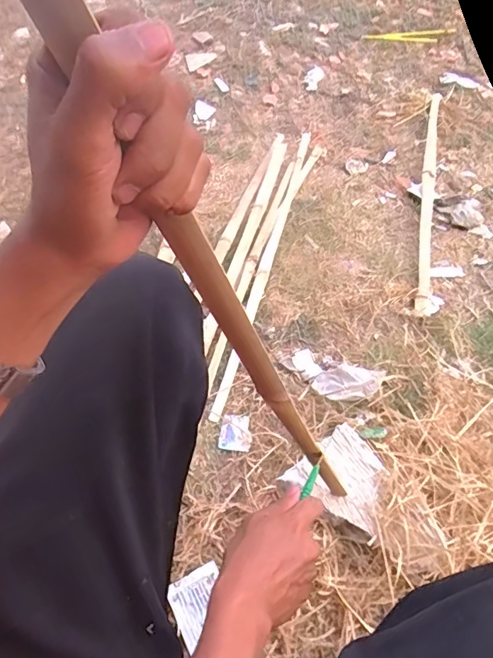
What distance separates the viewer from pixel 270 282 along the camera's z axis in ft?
3.121

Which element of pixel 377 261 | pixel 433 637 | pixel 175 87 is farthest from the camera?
pixel 377 261

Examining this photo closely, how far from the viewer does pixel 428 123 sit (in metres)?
1.255

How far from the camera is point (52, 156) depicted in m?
0.178

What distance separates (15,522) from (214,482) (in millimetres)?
416

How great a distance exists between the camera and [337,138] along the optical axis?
1249mm

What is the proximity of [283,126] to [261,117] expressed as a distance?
7.6 centimetres

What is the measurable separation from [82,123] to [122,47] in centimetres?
2.9

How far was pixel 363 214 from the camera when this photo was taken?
1.087 metres

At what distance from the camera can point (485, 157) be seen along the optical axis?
120.4cm

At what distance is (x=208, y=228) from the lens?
3.462 feet

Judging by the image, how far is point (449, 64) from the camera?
1.430 metres

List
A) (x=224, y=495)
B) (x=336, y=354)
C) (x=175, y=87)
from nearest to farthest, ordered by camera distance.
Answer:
1. (x=175, y=87)
2. (x=224, y=495)
3. (x=336, y=354)

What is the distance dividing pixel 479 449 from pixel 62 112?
0.708m

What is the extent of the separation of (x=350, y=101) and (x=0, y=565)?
1.380 meters

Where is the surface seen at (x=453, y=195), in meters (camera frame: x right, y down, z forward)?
(0.481, -0.310, 1.106)

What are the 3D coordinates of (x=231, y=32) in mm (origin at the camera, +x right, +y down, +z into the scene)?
(-46, -939, 1514)

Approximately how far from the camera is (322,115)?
131.8 cm

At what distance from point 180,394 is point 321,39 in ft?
4.922

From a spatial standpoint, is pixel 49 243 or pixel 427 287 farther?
pixel 427 287

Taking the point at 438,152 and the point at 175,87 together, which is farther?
the point at 438,152

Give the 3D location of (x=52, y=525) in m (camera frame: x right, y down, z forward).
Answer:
(-0.136, 0.137, 0.333)
